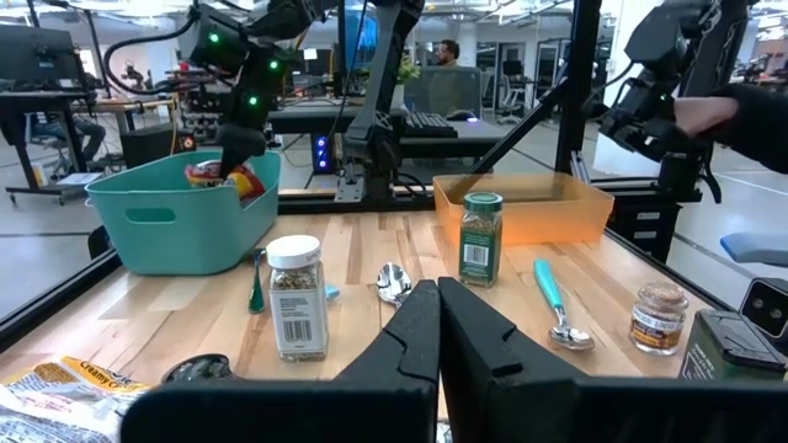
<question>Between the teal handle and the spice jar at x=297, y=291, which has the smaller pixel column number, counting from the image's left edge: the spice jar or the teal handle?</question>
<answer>the spice jar</answer>
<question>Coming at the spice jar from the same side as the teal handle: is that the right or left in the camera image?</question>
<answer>right</answer>
